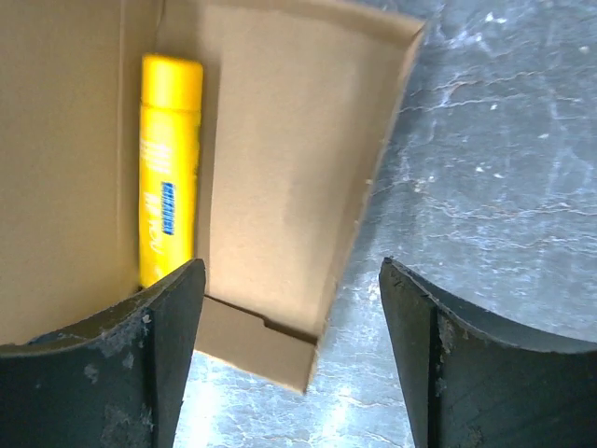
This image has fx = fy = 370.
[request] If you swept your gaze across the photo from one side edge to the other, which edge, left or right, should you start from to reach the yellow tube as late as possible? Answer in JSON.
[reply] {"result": "right"}
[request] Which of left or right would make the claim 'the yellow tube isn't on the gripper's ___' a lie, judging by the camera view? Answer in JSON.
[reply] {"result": "left"}
